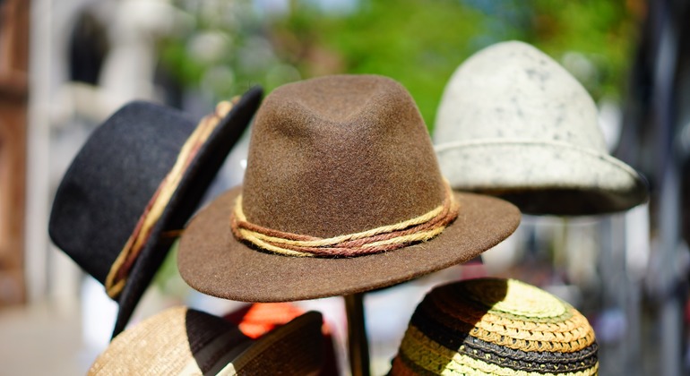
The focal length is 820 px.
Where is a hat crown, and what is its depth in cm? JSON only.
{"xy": [340, 158], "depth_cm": 63.5}
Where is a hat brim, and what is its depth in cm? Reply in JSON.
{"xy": [328, 276], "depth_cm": 61.4}
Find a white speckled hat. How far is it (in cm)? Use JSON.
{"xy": [529, 136], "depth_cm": 78.0}
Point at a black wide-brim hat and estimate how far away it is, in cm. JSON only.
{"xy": [133, 187], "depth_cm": 76.8}
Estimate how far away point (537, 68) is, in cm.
80.4
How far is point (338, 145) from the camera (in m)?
0.635
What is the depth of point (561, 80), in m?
0.802
